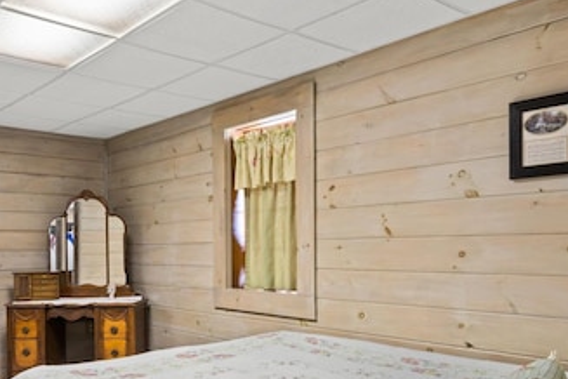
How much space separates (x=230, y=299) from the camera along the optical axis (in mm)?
3812

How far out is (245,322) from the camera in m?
3.70

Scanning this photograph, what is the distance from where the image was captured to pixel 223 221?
3.93 m

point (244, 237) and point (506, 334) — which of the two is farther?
point (244, 237)

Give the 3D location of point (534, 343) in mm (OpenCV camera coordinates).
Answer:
(1041, 658, 2444)

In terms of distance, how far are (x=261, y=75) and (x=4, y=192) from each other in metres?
2.51

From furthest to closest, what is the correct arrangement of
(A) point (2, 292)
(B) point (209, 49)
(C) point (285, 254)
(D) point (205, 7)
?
(A) point (2, 292), (C) point (285, 254), (B) point (209, 49), (D) point (205, 7)

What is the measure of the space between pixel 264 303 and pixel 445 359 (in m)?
1.38

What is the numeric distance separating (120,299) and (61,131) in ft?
5.26

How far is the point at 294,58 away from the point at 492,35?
0.98 m

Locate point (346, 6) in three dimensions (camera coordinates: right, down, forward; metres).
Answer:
(0.25, -0.78, 2.55)

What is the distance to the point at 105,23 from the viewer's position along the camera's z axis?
8.85ft

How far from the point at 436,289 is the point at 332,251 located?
66 cm

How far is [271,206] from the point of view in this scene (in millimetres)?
3737

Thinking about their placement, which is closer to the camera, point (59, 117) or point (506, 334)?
point (506, 334)

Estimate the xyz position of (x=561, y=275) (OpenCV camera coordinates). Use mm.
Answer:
(1110, 361, 2397)

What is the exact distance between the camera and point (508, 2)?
2.62 m

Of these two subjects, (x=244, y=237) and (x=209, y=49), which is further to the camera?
(x=244, y=237)

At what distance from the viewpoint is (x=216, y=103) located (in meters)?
4.04

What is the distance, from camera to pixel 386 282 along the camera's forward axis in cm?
296

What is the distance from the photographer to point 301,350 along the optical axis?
8.93ft

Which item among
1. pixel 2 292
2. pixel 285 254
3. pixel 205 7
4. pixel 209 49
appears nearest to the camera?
pixel 205 7

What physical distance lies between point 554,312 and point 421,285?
23.9 inches
